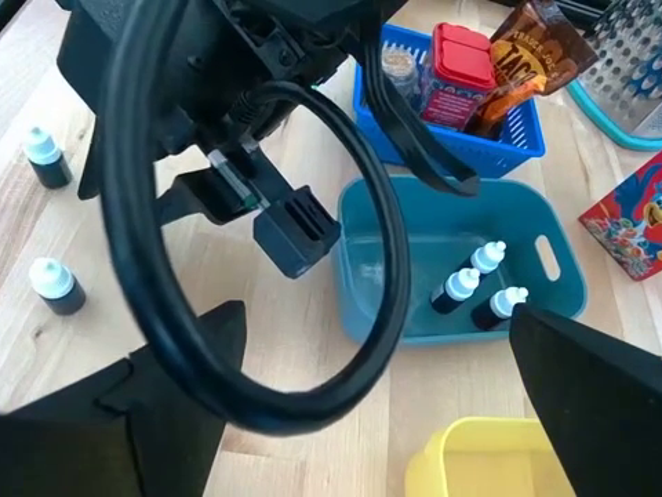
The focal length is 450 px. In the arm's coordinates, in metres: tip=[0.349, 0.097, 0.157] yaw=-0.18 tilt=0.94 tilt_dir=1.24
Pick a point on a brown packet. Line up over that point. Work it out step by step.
Brown packet: at (541, 47)
Going straight down, the gripper lands at: (384, 321)
Offset right in the image: about 0.157 m
Offset up in the image: about 0.262 m
Image right, in the arm's axes = (cos(yaw), sin(yaw)) = (cos(-0.18), sin(-0.18)) = (0.984, -0.179)
Image up, in the arm's axes = (-sin(yaw), cos(yaw)) = (0.179, 0.984)
Move = offset right * image right + offset up * image up = 0.157 * (0.984, -0.179) + 0.262 * (0.179, 0.984) = (0.201, 0.230) m
New position = tip + move = (0.349, 0.097) + (0.201, 0.230) = (0.550, 0.327) m
Distance to move = sqrt(0.201^2 + 0.230^2) = 0.305 m
Lined up to begin with (within 0.02 m)? 0.305 >= 0.02, so no
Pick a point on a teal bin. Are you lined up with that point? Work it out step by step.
Teal bin: at (451, 222)
Going straight down, the gripper lands at: (384, 321)
Offset right in the image: about 0.105 m
Offset up in the image: about 0.149 m
Image right, in the arm's axes = (cos(yaw), sin(yaw)) = (cos(-0.18), sin(-0.18)) = (0.984, -0.179)
Image up, in the arm's axes = (-sin(yaw), cos(yaw)) = (0.179, 0.984)
Move = offset right * image right + offset up * image up = 0.105 * (0.984, -0.179) + 0.149 * (0.179, 0.984) = (0.130, 0.128) m
New position = tip + move = (0.349, 0.097) + (0.130, 0.128) = (0.479, 0.225) m
Distance to move = sqrt(0.130^2 + 0.128^2) = 0.182 m
Lined up (within 0.02 m)? 0.182 >= 0.02, so no
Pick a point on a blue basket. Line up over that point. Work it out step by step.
Blue basket: at (495, 158)
Going straight down, the gripper lands at: (384, 321)
Offset right in the image: about 0.138 m
Offset up in the image: about 0.199 m
Image right, in the arm's axes = (cos(yaw), sin(yaw)) = (cos(-0.18), sin(-0.18)) = (0.984, -0.179)
Image up, in the arm's axes = (-sin(yaw), cos(yaw)) = (0.179, 0.984)
Move = offset right * image right + offset up * image up = 0.138 * (0.984, -0.179) + 0.199 * (0.179, 0.984) = (0.171, 0.171) m
New position = tip + move = (0.349, 0.097) + (0.171, 0.171) = (0.520, 0.268) m
Distance to move = sqrt(0.171^2 + 0.171^2) = 0.242 m
Lined up to begin with (within 0.02 m)? 0.242 >= 0.02, so no
